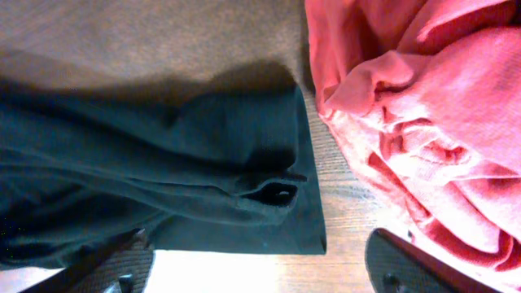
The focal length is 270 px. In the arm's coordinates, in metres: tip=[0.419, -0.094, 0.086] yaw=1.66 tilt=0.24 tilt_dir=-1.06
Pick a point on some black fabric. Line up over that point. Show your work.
Black fabric: pixel (194, 172)
Spot straight below the gripper: (289, 133)
Error right in the picture ≈ -0.065 m
Error up in the picture ≈ -0.035 m
Picture right, in the arm's axes = (cos(yaw), sin(yaw)) = (cos(1.66), sin(1.66)) = (-0.089, 0.996)
Picture up, in the arm's axes = (-sin(yaw), cos(yaw)) = (-0.996, -0.089)
Move = error right × picture right + error up × picture up = -0.065 × (-0.089, 0.996) + (-0.035) × (-0.996, -0.089) = (0.041, -0.062) m
Goal = tip + move = (0.419, -0.094) + (0.041, -0.062) = (0.460, -0.156) m
Distance to move = √(0.041² + (-0.062)²) = 0.074 m
Lined up already (within 0.02 m)? 0.074 ≥ 0.02, so no
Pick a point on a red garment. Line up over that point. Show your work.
Red garment: pixel (417, 59)
Spot straight below the gripper: (289, 133)
Error right in the picture ≈ 0.041 m
Error up in the picture ≈ 0.062 m
Picture right, in the arm's axes = (cos(yaw), sin(yaw)) = (cos(1.66), sin(1.66)) = (-0.089, 0.996)
Picture up, in the arm's axes = (-sin(yaw), cos(yaw)) = (-0.996, -0.089)
Move = error right × picture right + error up × picture up = 0.041 × (-0.089, 0.996) + 0.062 × (-0.996, -0.089) = (-0.065, 0.035) m
Goal = tip + move = (0.419, -0.094) + (-0.065, 0.035) = (0.354, -0.059) m
Distance to move = √((-0.065)² + 0.035²) = 0.074 m
Lined up already (within 0.02 m)? 0.074 ≥ 0.02, so no
